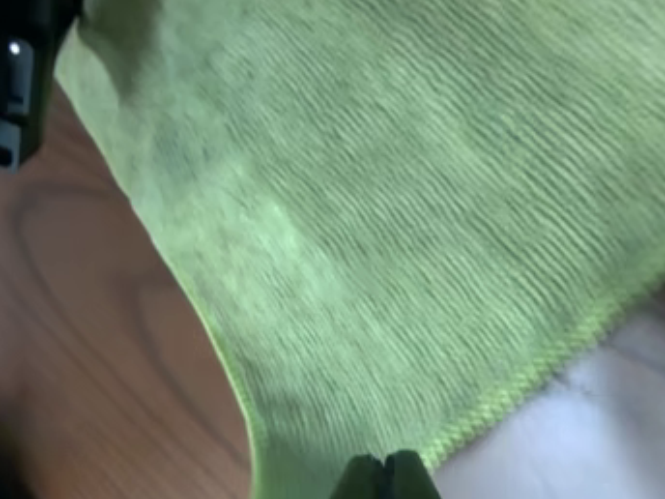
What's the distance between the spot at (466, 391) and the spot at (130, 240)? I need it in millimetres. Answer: 156 mm.
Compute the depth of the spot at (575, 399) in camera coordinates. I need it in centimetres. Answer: 12.9 cm.
